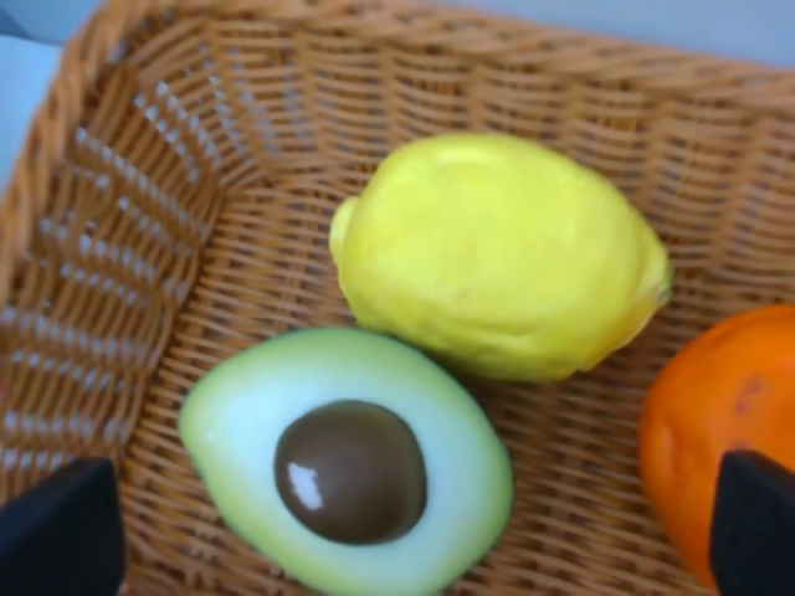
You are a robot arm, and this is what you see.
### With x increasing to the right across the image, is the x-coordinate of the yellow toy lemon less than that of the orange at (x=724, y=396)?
Yes

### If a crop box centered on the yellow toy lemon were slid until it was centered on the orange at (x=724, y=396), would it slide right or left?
Right

